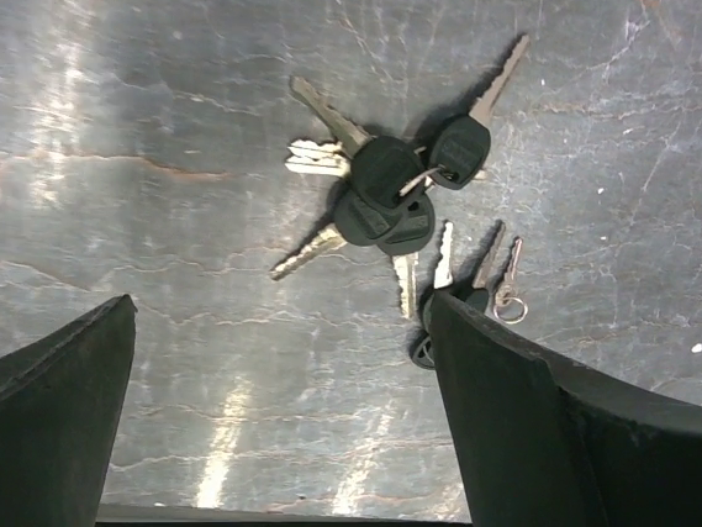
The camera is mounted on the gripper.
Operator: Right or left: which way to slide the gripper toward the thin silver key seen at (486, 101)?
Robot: Right
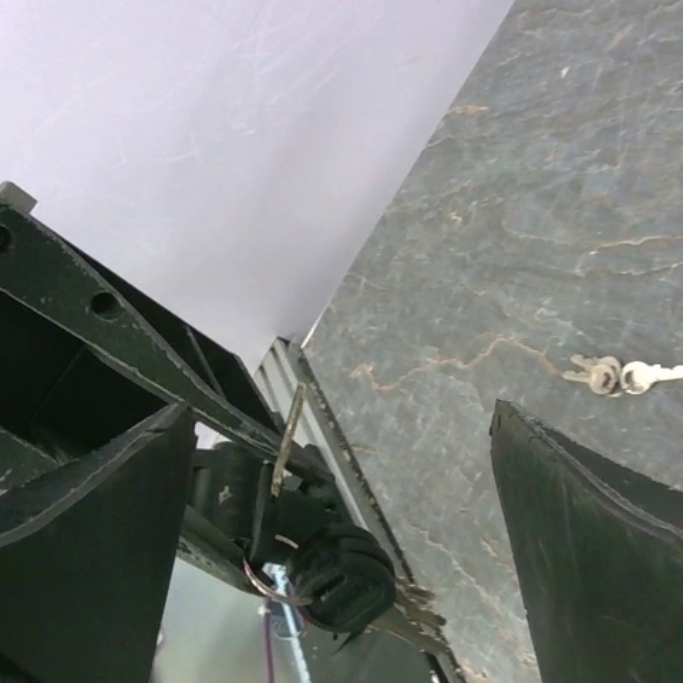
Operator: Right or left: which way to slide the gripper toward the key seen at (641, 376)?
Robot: Right
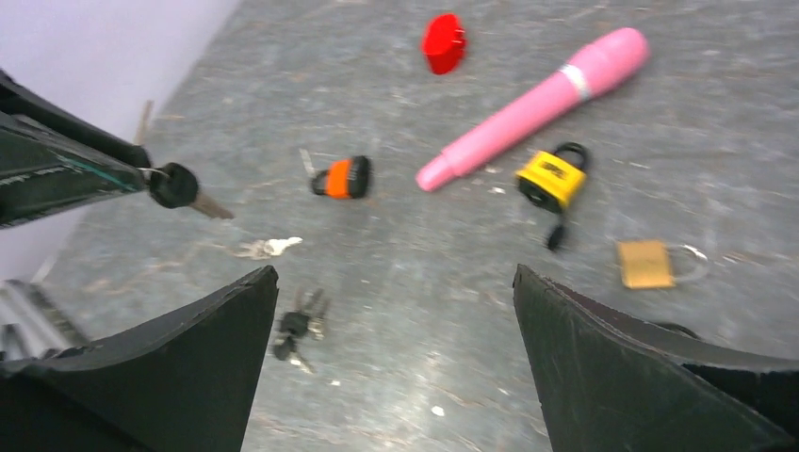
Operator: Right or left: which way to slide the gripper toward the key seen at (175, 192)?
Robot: Left
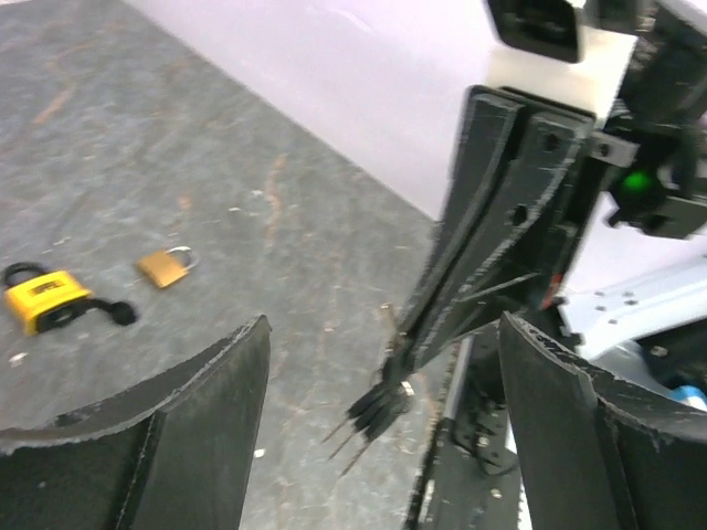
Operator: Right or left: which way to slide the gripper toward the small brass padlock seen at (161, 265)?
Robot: Left
